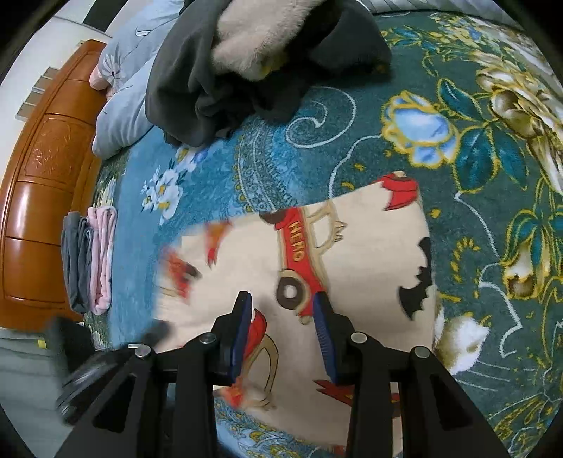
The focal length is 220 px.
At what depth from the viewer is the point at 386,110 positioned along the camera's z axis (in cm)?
15.1

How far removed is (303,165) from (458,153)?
13.8 centimetres

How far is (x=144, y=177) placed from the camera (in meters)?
0.383

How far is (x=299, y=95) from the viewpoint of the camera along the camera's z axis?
0.643 feet

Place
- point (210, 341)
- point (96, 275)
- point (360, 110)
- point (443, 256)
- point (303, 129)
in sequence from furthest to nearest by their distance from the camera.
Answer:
point (96, 275) → point (303, 129) → point (360, 110) → point (443, 256) → point (210, 341)

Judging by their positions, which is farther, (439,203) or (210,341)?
(439,203)

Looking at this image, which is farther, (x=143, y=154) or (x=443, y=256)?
(x=143, y=154)

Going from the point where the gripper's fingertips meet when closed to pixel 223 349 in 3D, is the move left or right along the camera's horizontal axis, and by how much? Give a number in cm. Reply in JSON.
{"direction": "left", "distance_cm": 2.3}

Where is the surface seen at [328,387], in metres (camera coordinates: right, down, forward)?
(0.030, 0.092, 0.114)

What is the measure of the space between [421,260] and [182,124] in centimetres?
29.5

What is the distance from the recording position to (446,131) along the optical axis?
0.399 ft

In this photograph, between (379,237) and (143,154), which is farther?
(143,154)

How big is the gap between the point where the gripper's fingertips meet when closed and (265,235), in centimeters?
5.8

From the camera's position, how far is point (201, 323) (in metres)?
0.181

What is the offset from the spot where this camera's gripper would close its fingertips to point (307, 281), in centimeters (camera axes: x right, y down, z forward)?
(1.6, -1.1, 1.1)

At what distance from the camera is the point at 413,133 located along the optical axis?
138 mm

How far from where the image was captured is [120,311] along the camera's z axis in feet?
1.224

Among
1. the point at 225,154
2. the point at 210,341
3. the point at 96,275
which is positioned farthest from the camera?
the point at 96,275

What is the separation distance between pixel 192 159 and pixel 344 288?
0.915ft

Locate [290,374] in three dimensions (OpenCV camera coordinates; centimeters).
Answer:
(0.6, 9.1, 12.9)

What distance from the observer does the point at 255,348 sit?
0.147 metres

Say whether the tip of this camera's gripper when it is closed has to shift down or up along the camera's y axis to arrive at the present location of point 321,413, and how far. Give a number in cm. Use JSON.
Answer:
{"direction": "down", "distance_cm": 8.0}

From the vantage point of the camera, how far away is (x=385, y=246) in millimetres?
119

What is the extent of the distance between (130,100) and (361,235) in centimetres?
62.0

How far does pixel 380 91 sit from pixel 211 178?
0.216 m

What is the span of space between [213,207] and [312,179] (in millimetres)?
122

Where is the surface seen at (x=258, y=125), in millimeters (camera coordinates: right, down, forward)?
(-26, -135, 227)
